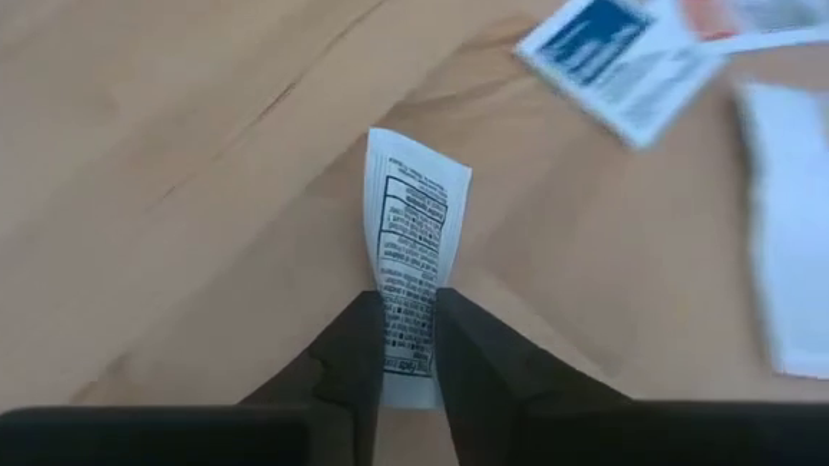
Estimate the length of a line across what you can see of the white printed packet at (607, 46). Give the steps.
Actual size ≈ 5.0 cm
Edges: (561, 8), (682, 107)
Size in pixels = sqrt((682 - 561)^2 + (107 - 8)^2) = 156 px
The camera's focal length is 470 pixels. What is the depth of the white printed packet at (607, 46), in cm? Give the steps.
Depth = focal length * actual size / size in pixels = 470 * 5.0 / 156 = 15.1 cm
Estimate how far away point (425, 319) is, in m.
0.111
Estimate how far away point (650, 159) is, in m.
0.136
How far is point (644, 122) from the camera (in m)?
0.140
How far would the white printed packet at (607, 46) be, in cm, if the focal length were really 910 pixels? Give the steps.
Depth = focal length * actual size / size in pixels = 910 * 5.0 / 156 = 29.2 cm
